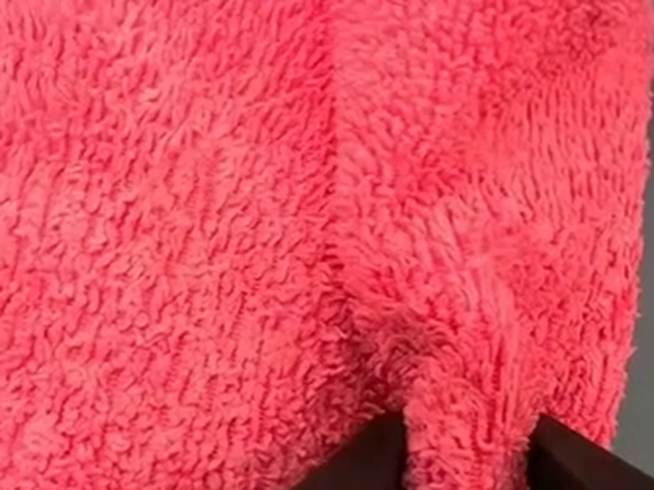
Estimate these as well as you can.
The gripper needs to line up with the pink towel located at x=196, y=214; what side-to-side move does that take? -> Left: 4cm
how much further does the gripper need to advance to be level with the pink towel -> About 1cm
